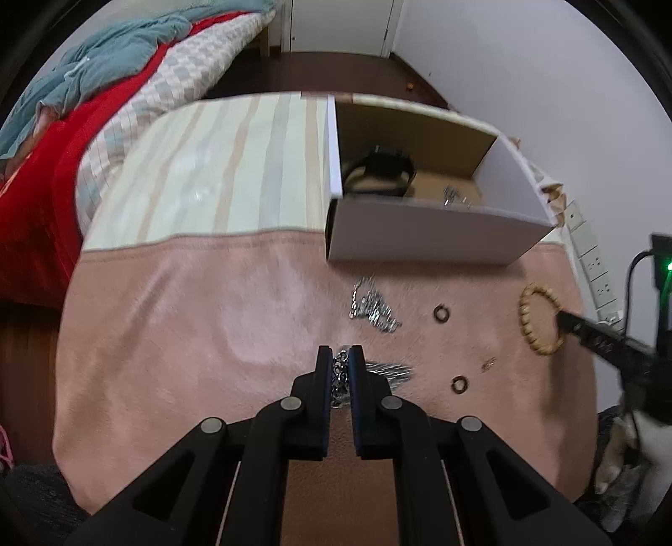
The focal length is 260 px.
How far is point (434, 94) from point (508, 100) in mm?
664

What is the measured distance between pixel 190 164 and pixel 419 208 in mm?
234

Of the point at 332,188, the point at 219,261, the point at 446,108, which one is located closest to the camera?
the point at 332,188

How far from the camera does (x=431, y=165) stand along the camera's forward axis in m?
0.24

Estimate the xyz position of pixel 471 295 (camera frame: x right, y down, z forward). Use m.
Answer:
(0.109, 0.008, 0.192)

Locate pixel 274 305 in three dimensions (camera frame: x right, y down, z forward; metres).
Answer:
(-0.043, 0.013, 0.171)

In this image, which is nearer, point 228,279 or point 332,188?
point 332,188

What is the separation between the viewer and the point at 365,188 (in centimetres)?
22.2

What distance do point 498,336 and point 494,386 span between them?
4.2cm

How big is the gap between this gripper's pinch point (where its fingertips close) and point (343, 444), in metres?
0.07

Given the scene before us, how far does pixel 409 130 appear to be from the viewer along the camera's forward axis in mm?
200

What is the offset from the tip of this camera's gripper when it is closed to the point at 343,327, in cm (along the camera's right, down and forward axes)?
(0.4, -0.7, 4.0)

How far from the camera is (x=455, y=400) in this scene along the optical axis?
0.16 metres

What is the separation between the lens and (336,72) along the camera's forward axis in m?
1.27

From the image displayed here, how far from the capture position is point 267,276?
0.583 ft

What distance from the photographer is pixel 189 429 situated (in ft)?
0.42

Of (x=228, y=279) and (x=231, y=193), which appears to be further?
(x=231, y=193)

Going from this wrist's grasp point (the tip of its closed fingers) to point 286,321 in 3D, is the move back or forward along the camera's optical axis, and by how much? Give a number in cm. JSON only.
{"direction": "forward", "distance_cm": 3.7}

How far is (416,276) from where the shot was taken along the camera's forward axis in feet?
0.63

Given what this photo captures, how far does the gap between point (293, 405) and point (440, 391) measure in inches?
5.04

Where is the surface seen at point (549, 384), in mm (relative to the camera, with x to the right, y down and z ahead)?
(198, 93, 167)

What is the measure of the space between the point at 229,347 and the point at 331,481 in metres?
0.11

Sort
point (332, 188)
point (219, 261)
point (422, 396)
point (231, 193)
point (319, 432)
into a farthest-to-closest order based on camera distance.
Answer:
point (231, 193) → point (219, 261) → point (422, 396) → point (332, 188) → point (319, 432)

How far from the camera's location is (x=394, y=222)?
14.7 cm

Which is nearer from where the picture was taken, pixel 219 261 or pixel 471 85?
pixel 219 261

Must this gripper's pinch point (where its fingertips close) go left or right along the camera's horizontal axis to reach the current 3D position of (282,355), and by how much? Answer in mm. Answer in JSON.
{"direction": "left", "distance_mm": 36}

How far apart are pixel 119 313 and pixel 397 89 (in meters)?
1.75
